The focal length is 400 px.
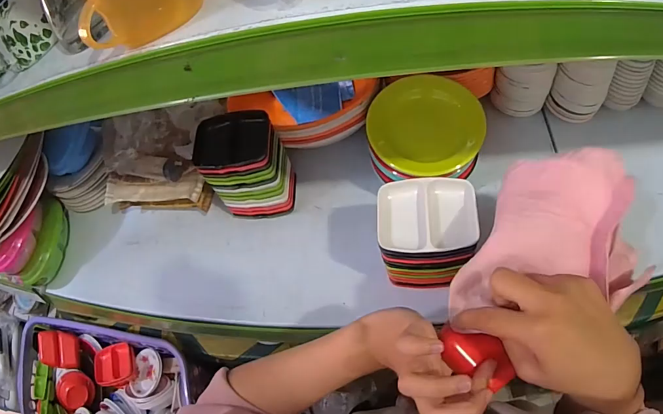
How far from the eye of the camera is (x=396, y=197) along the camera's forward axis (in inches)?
15.97

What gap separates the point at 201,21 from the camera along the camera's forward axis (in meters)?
0.244

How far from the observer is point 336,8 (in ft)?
0.718

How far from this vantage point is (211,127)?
48.2 cm

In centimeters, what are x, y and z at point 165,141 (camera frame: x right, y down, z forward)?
(-23.0, -8.1, 51.5)

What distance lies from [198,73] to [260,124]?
0.225m

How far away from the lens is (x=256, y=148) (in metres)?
0.463

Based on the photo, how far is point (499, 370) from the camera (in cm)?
27.5

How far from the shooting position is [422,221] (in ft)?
1.269

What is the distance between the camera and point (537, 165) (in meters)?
0.315

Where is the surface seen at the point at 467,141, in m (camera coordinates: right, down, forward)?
(0.163, -0.077, 0.461)

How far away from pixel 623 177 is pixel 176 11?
0.395m

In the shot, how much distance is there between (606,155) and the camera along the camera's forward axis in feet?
1.015

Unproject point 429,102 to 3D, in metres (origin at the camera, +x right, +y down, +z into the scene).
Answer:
(0.118, -0.125, 0.464)
